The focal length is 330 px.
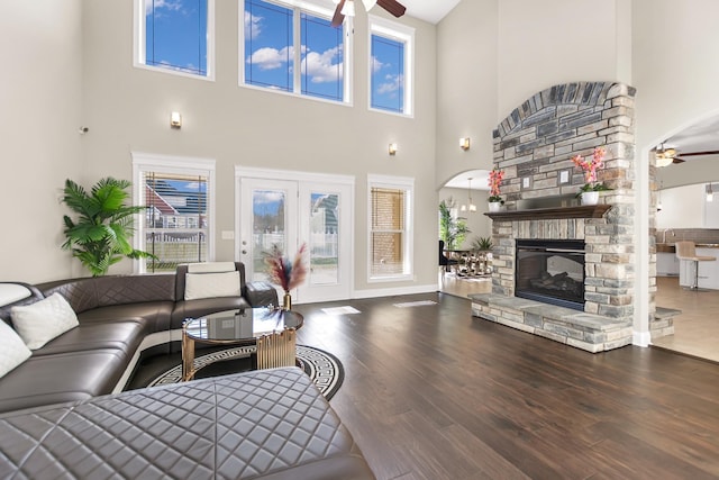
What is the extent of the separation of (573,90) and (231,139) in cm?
473

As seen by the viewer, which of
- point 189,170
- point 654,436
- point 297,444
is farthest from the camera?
point 189,170

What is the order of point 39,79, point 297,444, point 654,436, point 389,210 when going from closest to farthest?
point 297,444
point 654,436
point 39,79
point 389,210

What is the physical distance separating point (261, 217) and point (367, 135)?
2.50 m

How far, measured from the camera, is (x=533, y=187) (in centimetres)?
457

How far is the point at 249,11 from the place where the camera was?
5.39 meters

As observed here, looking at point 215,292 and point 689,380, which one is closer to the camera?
point 689,380

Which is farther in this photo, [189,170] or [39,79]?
[189,170]

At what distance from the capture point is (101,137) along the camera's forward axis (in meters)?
4.50

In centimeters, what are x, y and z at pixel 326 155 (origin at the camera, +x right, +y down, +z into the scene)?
(-59, -149, 587)

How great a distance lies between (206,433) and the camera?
1146 mm

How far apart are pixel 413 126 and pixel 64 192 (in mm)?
5591

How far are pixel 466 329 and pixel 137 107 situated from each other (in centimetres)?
541

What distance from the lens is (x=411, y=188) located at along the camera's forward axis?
6.66 m

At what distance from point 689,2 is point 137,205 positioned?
22.5ft

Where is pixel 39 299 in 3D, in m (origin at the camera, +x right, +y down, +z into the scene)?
(-2.62, 0.49, 2.72)

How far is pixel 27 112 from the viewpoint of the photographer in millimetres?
3197

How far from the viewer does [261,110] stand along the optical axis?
5.40m

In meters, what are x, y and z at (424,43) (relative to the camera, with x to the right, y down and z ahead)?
(1.30, -3.97, 6.71)

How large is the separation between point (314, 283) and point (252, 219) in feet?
4.97

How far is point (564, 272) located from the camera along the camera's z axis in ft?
14.3

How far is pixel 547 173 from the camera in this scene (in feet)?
14.4
